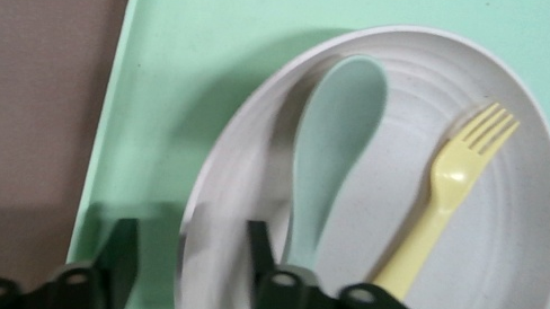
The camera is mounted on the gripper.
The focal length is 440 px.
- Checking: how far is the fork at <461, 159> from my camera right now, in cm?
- Roughly 21.3 centimeters.
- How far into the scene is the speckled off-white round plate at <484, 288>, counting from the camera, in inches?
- Maybe 8.7 inches.
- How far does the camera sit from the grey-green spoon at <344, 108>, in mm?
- About 184 millimeters from the camera.
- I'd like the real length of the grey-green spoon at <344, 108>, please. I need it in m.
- 0.079 meters end to end.
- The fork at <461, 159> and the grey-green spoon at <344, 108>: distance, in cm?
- I'd say 7.7 centimeters.
